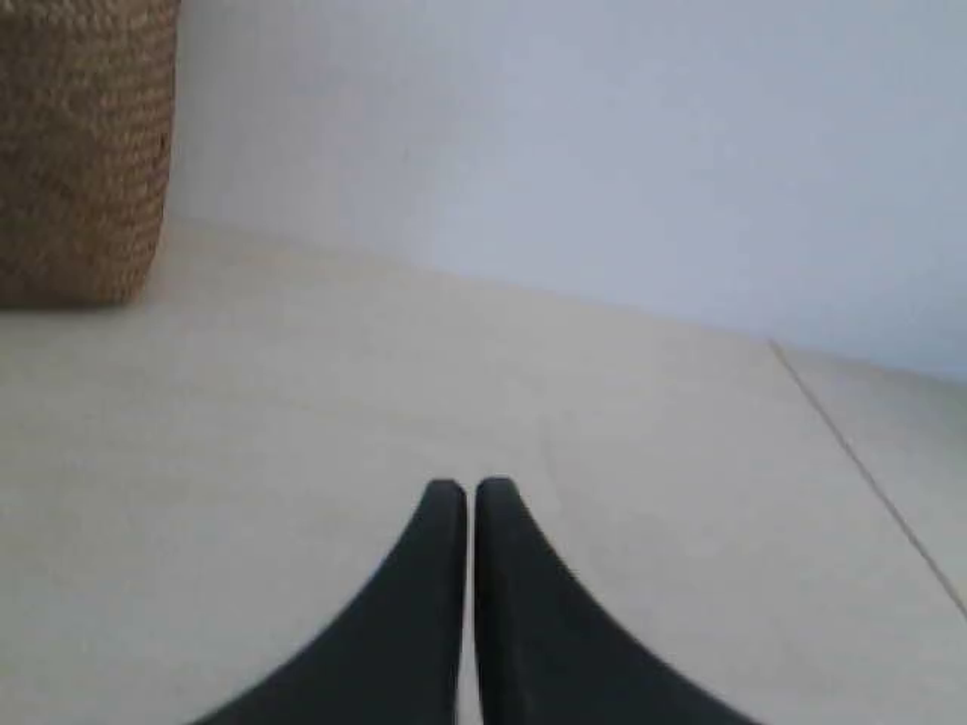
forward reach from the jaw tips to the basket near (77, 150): 0.360 metres
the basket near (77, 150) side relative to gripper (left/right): left
